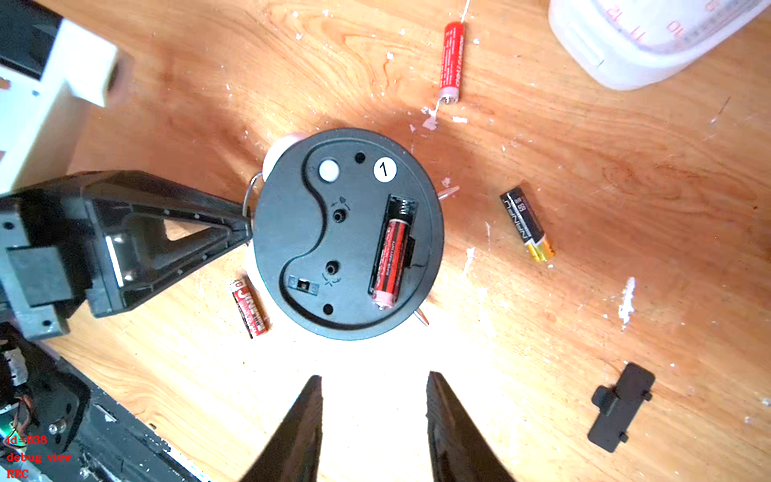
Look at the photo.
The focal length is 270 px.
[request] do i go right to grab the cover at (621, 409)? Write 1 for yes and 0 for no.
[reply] 1
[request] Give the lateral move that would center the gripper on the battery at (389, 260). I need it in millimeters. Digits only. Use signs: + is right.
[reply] +6
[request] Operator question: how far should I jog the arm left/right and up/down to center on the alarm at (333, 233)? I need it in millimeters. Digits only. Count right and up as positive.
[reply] [-27, +16]
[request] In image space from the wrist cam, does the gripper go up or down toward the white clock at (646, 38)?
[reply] up
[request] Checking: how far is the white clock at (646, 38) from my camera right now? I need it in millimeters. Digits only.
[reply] 149
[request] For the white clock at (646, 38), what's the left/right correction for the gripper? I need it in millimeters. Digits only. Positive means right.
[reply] +148
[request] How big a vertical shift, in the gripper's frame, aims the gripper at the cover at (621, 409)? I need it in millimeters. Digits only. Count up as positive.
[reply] -88
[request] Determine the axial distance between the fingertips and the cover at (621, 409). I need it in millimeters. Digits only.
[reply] 51
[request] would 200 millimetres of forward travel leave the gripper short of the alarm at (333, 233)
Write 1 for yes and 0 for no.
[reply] 0
